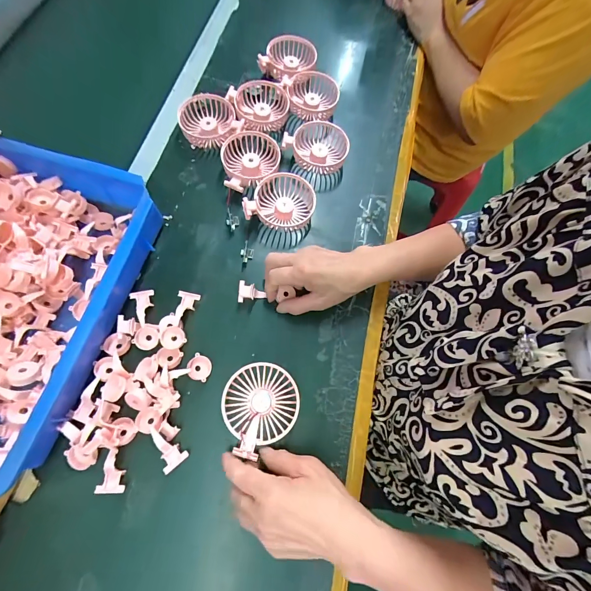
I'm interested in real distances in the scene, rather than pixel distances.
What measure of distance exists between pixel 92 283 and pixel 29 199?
0.489 feet

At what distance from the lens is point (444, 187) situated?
2.766ft

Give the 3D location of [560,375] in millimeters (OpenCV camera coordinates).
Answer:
(162, 49, 188)

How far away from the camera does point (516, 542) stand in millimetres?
208

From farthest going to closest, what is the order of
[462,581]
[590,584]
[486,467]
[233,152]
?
[233,152] > [462,581] > [486,467] > [590,584]

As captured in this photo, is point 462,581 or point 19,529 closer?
point 462,581

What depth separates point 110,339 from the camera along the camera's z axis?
0.385m

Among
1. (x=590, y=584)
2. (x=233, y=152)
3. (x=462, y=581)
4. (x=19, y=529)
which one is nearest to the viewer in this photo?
(x=590, y=584)

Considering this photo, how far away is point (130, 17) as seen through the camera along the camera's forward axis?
103.0cm

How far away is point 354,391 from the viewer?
39.9 centimetres

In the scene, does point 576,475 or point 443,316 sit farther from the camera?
point 443,316

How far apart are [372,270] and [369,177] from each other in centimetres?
20.3

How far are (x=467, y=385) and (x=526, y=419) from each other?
2.27 inches

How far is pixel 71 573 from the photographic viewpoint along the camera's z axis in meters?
0.321

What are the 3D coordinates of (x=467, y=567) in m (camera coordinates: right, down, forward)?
(0.156, 0.248, 0.280)

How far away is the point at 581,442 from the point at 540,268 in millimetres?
118

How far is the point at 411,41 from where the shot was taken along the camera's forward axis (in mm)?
628

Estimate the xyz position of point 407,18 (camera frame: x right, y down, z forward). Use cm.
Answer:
(23.1, -57.0, 63.3)

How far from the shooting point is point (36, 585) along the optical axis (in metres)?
0.313

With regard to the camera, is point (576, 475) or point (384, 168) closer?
point (576, 475)

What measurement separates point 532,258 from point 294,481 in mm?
278

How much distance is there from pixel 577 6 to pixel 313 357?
58.9cm

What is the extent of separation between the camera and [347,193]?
0.505 metres
